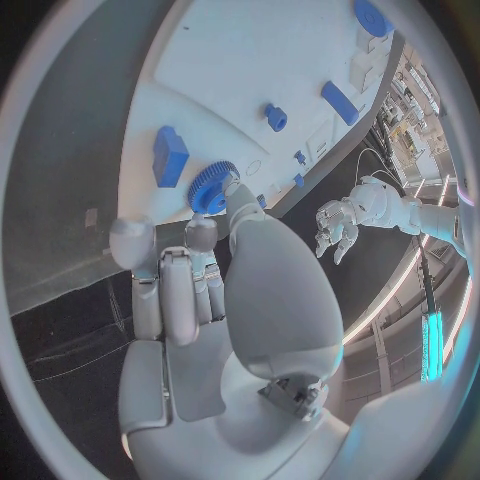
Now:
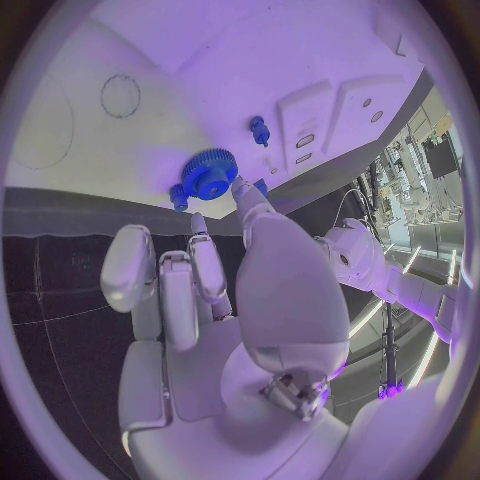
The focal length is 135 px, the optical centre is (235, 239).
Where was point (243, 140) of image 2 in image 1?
[291, 162]
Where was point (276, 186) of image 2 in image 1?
[307, 172]
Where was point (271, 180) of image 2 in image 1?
[303, 169]
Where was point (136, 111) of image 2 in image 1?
[255, 170]
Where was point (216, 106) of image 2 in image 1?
[283, 156]
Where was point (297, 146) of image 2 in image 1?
[317, 151]
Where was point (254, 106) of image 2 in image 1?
[297, 148]
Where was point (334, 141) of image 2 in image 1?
[338, 135]
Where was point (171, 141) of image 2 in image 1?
[263, 177]
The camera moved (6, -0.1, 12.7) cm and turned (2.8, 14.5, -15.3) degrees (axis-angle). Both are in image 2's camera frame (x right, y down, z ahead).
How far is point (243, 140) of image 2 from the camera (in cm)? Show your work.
Match in image 1: (291, 162)
Lens distortion: too large to triangulate
Estimated depth: about 11.5 cm
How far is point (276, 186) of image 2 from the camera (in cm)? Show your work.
Match in image 1: (307, 172)
Lens distortion: too large to triangulate
Estimated depth: about 25.0 cm
